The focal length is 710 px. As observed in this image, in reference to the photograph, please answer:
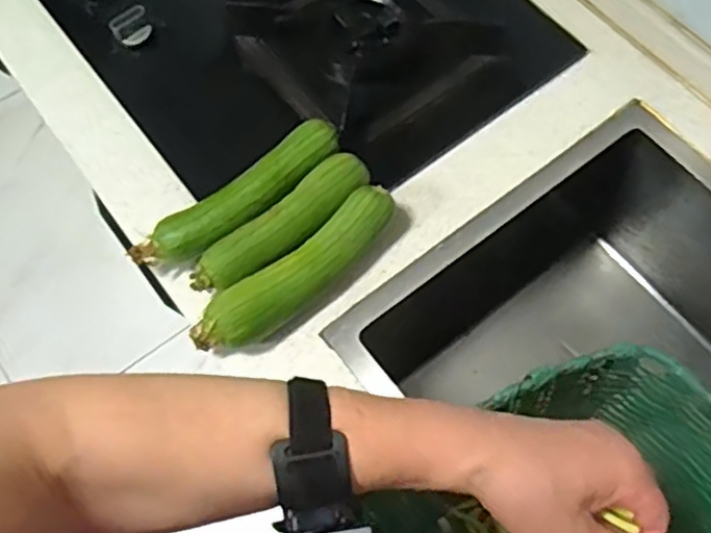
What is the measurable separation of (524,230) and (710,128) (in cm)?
22.3

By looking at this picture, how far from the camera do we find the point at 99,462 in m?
0.321

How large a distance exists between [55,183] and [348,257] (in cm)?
116.5

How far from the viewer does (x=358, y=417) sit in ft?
1.157

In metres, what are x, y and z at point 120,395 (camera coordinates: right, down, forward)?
(-0.109, 0.060, 0.336)

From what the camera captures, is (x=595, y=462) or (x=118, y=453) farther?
(x=595, y=462)

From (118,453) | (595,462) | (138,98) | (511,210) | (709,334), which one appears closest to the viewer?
(118,453)

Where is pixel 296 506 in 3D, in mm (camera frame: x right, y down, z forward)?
(-29, 117, 346)

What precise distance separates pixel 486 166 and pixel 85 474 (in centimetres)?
52.5

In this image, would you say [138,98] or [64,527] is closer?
[64,527]

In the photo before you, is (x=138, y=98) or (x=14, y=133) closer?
(x=138, y=98)

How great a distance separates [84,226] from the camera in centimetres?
159.2

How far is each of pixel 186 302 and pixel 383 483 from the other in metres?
0.418

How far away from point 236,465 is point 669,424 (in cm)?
33.4

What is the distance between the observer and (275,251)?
66.5 centimetres

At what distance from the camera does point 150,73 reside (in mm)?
890

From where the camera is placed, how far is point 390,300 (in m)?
0.679

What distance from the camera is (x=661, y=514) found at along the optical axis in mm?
374

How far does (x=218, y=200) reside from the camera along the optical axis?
68.2 cm

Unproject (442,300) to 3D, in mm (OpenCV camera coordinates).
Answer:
(92, 36, 741)

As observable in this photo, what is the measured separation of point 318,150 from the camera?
700 millimetres

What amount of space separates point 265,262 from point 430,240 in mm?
165

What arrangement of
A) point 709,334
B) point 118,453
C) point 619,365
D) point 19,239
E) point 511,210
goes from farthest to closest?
point 19,239
point 709,334
point 511,210
point 619,365
point 118,453
